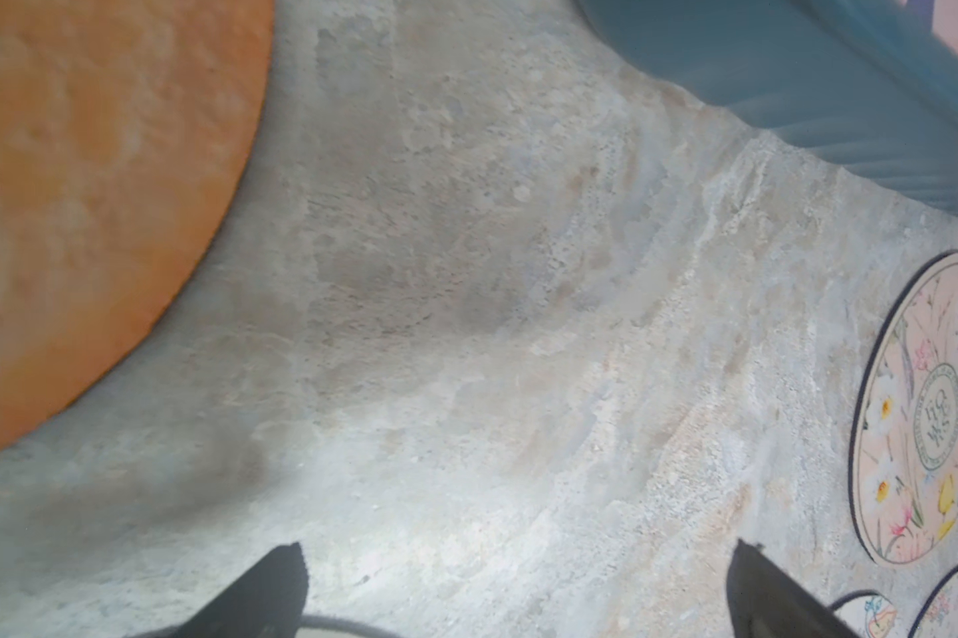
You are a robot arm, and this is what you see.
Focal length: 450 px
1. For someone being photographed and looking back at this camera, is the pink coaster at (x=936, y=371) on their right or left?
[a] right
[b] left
b
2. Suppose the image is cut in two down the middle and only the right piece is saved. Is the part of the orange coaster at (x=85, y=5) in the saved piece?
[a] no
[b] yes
a
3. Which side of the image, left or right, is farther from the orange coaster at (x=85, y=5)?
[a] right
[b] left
a
